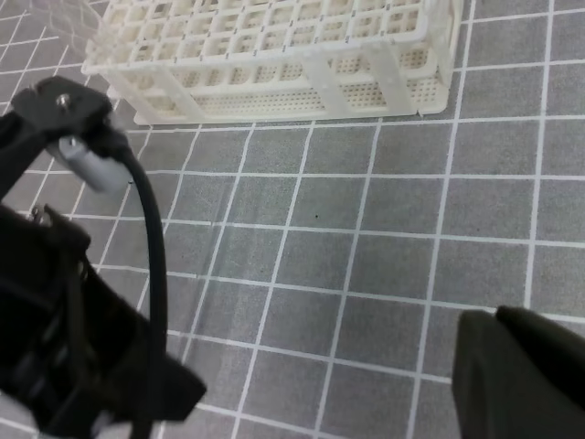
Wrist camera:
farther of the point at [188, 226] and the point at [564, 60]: The point at [188, 226].
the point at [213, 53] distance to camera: 35.3 cm.
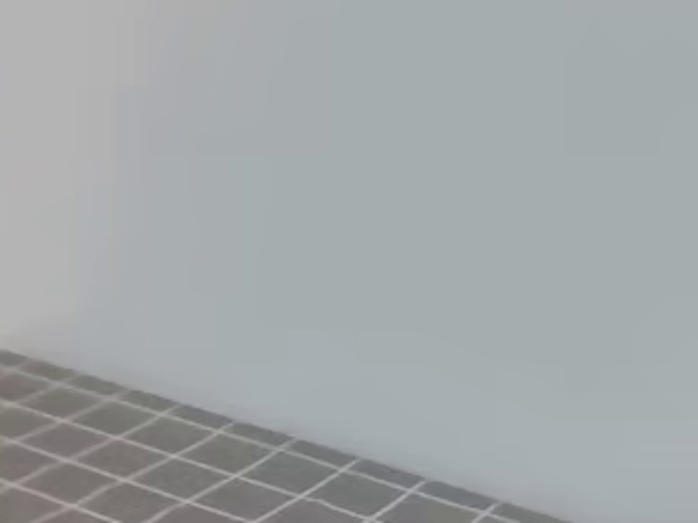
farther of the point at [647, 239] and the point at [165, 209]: The point at [165, 209].
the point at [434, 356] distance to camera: 71.2 cm.
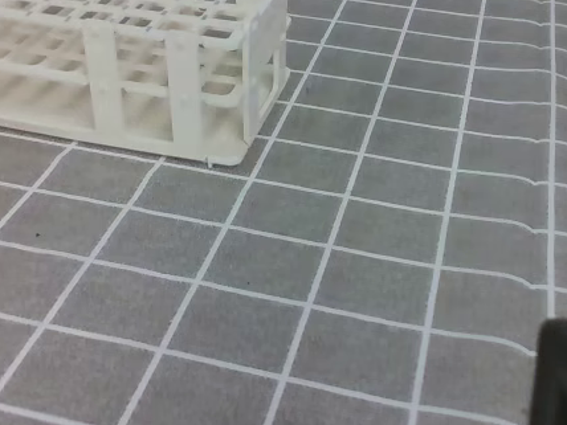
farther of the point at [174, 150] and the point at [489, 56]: The point at [489, 56].
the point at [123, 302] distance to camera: 31.7 cm.
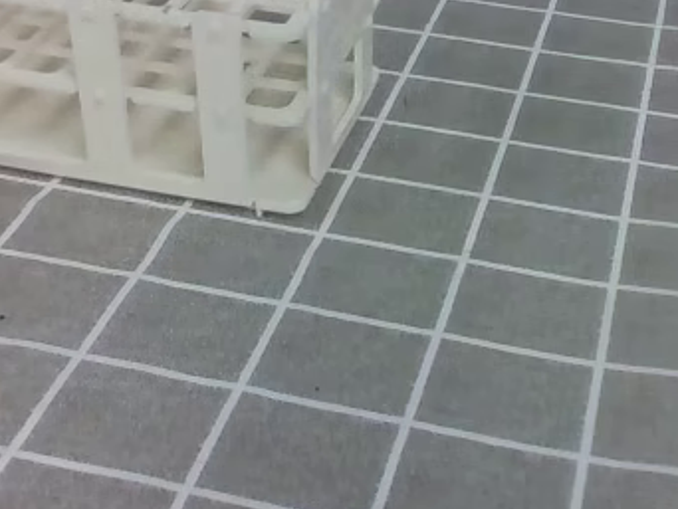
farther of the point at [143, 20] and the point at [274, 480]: The point at [143, 20].
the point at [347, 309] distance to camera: 35.7 cm.
